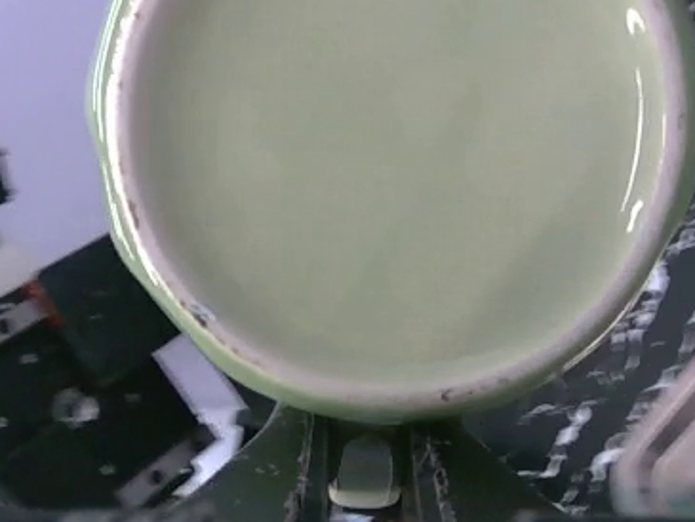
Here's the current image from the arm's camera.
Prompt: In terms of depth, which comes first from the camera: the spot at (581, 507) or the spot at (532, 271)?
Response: the spot at (532, 271)

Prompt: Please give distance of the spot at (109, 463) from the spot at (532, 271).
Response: 8.7 in

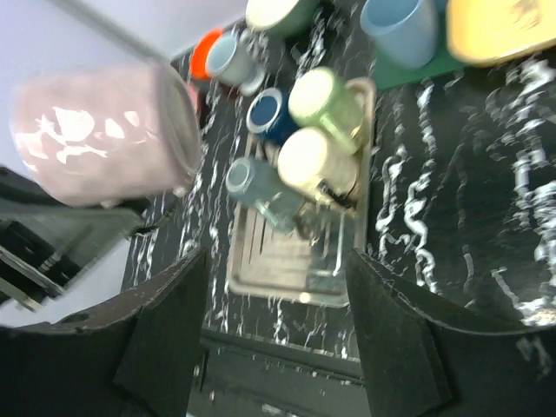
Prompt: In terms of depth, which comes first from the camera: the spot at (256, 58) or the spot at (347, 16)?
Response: the spot at (347, 16)

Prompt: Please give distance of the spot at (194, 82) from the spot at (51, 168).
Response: 29.1 in

